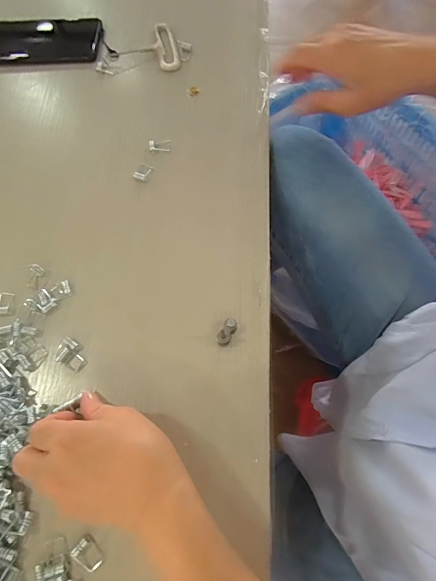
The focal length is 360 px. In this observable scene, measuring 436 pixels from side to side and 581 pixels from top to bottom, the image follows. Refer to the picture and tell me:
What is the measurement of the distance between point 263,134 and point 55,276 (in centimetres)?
26.5

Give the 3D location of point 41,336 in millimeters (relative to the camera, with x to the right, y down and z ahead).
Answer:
(-162, 42, 331)

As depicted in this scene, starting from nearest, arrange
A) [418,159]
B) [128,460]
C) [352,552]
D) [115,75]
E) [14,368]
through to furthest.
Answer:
[128,460], [14,368], [352,552], [115,75], [418,159]

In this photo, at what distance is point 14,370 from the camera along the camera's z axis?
1.037 feet

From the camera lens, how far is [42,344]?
0.327 metres

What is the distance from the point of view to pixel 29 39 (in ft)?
1.559

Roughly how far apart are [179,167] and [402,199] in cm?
75.0

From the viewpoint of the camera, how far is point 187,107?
1.384 ft

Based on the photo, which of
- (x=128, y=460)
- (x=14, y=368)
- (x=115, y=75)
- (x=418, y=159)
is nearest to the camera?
(x=128, y=460)

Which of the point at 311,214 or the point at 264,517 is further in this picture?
the point at 311,214

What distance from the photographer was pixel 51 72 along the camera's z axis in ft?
1.486

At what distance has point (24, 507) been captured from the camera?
0.278 meters

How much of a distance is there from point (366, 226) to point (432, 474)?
251 millimetres

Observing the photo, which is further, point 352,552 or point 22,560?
point 352,552

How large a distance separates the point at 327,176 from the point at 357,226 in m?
0.062

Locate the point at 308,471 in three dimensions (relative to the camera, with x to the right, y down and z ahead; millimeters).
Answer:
(110, 220, 438)

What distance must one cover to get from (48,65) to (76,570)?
1.767 feet

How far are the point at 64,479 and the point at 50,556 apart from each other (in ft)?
0.281

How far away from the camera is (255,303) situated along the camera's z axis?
33.1 centimetres

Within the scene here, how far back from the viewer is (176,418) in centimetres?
29.9

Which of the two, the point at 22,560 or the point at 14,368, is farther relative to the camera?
the point at 14,368

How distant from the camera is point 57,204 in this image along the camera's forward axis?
1.252ft

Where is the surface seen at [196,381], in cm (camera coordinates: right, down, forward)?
(-1.9, 7.7, 30.7)
